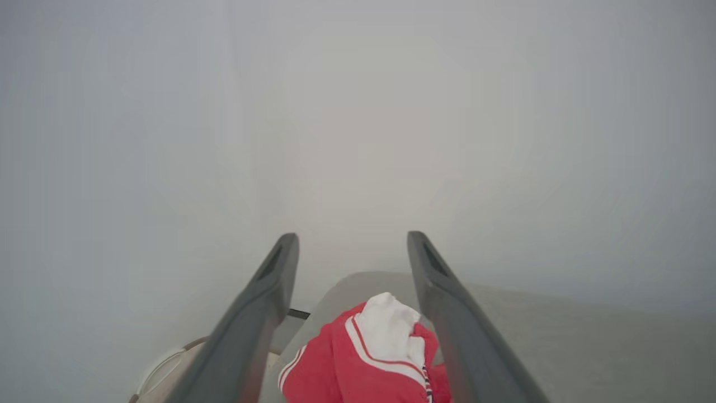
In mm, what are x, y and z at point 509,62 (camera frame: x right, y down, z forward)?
(263, -224, 468)

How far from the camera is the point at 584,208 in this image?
496 millimetres

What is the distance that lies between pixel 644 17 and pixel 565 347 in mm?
489

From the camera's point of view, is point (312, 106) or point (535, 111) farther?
point (312, 106)

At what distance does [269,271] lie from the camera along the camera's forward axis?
8.5 cm

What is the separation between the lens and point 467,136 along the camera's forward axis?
0.53 metres

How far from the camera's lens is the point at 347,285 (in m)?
0.50

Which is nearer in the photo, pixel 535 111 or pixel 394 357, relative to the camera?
pixel 394 357

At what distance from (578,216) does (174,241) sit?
2.710 ft

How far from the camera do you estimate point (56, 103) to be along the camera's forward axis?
16.21 inches

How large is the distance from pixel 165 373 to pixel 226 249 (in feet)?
0.96

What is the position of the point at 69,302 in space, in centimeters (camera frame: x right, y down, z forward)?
(-48.9, 18.7, 43.9)

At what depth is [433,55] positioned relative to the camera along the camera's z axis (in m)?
0.51

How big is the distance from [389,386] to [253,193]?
656 millimetres

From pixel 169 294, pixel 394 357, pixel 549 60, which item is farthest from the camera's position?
pixel 169 294

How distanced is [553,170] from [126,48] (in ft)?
2.68

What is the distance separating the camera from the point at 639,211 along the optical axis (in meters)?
0.46

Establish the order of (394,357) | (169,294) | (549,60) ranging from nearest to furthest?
(394,357) → (549,60) → (169,294)

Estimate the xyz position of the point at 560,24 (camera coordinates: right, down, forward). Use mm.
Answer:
(323, -266, 421)

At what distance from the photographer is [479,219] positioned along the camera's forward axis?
0.57m

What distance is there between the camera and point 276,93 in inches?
25.88

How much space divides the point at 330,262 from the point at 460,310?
2.362 ft
